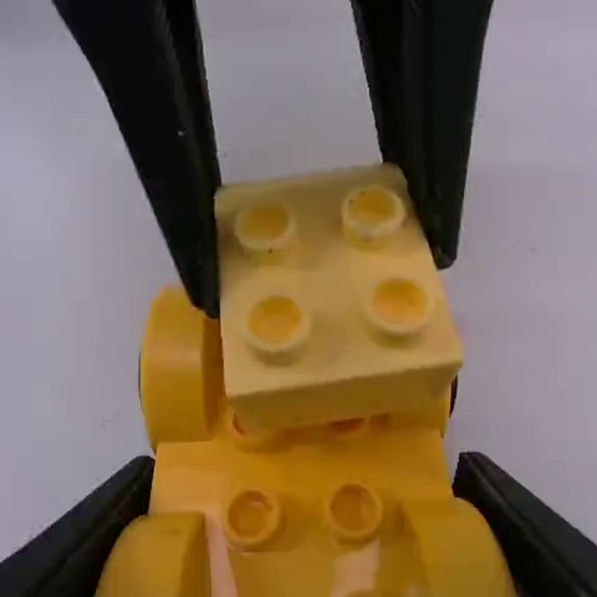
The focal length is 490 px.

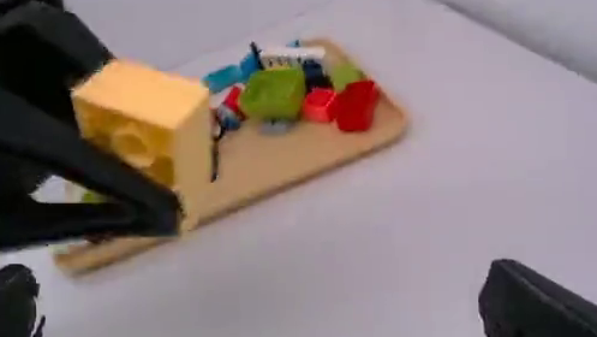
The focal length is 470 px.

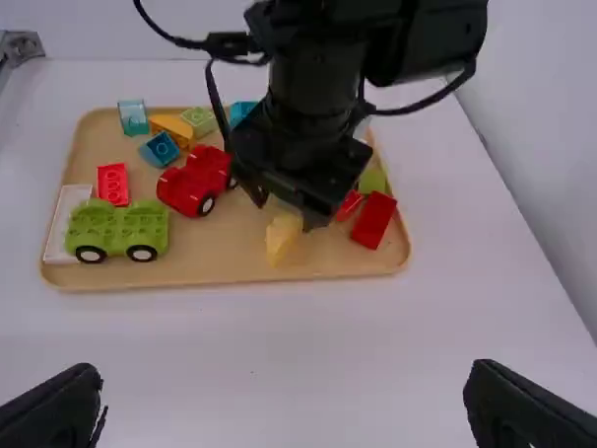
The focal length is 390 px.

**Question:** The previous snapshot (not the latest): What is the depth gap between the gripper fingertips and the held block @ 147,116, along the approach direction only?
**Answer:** Around 37 mm.

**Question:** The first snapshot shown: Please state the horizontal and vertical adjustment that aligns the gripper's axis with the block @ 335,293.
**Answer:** Right: 3 mm / up: 43 mm.

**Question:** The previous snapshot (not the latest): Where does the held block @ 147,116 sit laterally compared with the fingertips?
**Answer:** Left: 29 mm.

